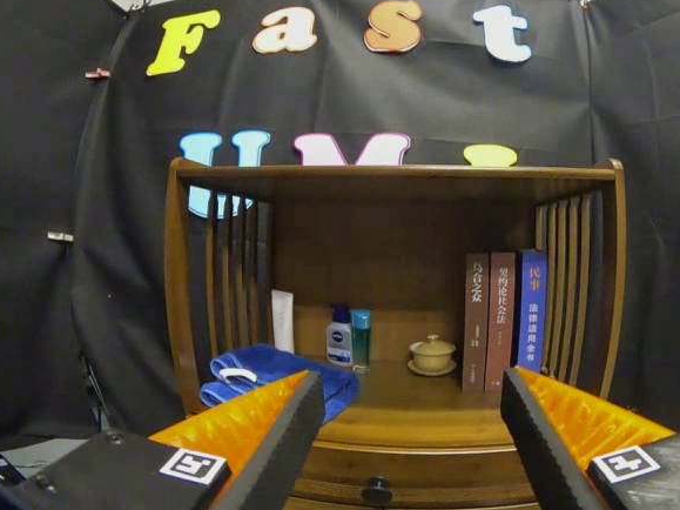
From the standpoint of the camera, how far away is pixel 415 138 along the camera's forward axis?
41.41 inches

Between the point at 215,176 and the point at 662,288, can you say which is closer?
the point at 215,176

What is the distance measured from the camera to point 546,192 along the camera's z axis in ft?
1.57

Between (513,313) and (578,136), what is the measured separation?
815 millimetres

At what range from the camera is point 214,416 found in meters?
0.11

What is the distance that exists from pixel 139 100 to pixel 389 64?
3.067 feet

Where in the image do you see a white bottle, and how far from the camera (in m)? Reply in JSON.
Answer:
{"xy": [337, 339], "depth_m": 0.725}

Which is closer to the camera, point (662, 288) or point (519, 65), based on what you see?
point (662, 288)

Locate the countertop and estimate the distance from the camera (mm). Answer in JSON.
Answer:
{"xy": [419, 410], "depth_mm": 523}

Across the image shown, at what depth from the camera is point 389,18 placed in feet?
3.48

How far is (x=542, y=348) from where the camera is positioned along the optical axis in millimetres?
517

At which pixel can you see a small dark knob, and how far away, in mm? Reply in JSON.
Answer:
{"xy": [376, 489], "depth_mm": 403}

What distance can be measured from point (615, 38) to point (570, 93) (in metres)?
0.31

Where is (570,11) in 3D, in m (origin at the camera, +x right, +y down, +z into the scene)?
(0.801, -1.023, 0.941)

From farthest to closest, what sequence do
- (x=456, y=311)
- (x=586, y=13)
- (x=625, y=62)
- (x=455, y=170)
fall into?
(x=586, y=13) > (x=625, y=62) > (x=456, y=311) > (x=455, y=170)

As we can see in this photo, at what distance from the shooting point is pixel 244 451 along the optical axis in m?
0.10

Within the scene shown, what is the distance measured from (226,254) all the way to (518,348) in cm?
48.7

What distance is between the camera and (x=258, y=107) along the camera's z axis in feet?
3.70

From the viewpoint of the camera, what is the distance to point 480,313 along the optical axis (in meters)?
0.56

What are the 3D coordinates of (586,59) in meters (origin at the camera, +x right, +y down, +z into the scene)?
(0.814, -0.760, 0.945)

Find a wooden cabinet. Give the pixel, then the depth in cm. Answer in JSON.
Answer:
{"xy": [397, 293], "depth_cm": 74.7}

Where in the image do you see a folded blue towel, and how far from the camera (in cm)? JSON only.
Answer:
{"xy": [273, 369], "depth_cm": 55.1}
